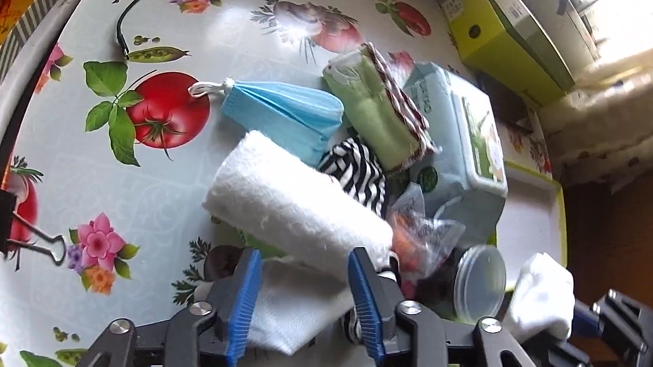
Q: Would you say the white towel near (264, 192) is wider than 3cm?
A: yes
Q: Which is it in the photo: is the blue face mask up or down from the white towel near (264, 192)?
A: up
